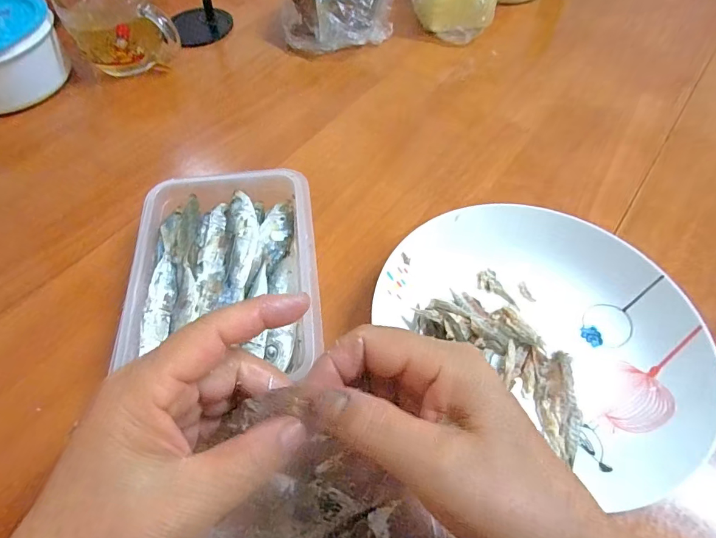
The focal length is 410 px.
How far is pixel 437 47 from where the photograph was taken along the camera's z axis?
20.65 inches

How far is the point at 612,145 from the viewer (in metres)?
0.424

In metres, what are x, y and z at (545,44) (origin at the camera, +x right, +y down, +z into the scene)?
(0.230, -0.280, 0.535)

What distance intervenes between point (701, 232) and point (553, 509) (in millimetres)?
326

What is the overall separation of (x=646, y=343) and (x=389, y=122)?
300 millimetres

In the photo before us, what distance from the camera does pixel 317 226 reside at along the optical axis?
35.9cm

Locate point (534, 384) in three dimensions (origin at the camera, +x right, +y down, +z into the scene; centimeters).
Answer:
(11.3, 7.5, 28.2)

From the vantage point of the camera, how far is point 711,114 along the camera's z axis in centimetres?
45.9

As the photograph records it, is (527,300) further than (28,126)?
No

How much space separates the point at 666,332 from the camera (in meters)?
0.292

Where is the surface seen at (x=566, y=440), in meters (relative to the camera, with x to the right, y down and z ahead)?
(0.124, 0.104, 0.262)

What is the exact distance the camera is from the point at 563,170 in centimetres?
40.2

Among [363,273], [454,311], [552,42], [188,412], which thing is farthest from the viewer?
[552,42]

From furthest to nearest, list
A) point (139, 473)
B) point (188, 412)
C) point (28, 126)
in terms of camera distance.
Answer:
point (28, 126) → point (188, 412) → point (139, 473)

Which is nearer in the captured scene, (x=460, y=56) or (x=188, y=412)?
(x=188, y=412)

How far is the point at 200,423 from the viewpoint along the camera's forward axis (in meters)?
0.198

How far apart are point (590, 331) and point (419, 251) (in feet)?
0.432

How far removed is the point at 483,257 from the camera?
33.2 centimetres

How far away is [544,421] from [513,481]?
130 mm

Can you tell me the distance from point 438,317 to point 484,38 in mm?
418

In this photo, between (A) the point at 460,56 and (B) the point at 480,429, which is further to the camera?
(A) the point at 460,56

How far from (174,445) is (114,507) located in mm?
27

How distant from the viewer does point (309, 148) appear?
420 millimetres
